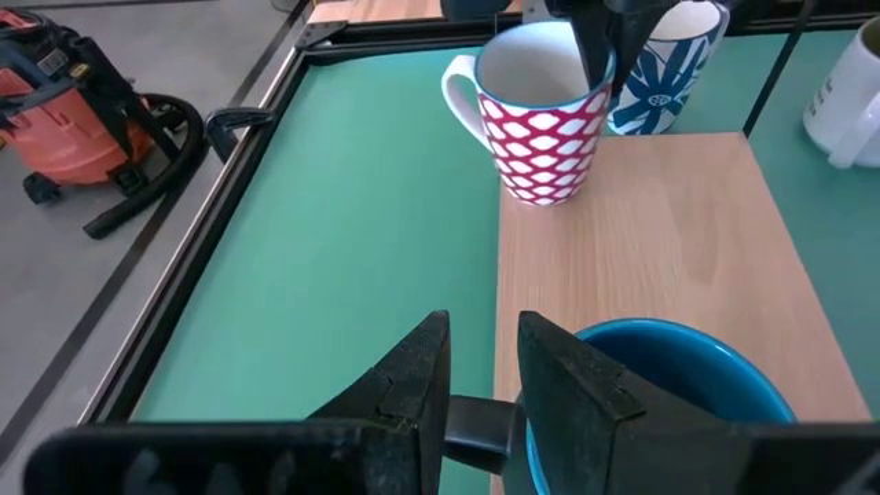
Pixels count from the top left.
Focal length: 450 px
Operator: Aligning with the blue mug at pixel [688, 385]. Lateral correction? Vertical correction?
Robot: 3.2 in right; 1.9 in down
Operator: Quick sanity check: is the red mug at pixel [550, 138] closer than 4 in to the end effector tips?
Robot: no
Operator: Please tell me the depth of the blue mug at pixel [688, 385] as seen from the camera.
Robot: approximately 6.5 in
